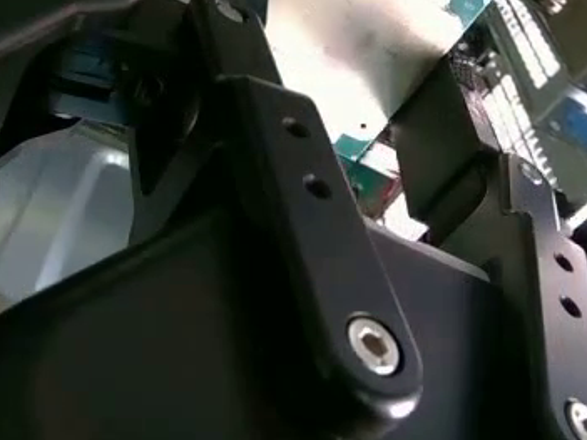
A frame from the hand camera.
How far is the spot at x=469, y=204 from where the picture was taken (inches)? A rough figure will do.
Around 5 in.
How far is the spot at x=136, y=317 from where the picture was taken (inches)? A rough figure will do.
Around 3 in.
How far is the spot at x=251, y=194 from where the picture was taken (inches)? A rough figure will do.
Around 3 in.
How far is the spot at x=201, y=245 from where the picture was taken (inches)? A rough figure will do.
Around 3 in.
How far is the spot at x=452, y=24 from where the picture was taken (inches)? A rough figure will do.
Around 6 in.
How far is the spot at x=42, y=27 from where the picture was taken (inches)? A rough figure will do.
Around 3 in.
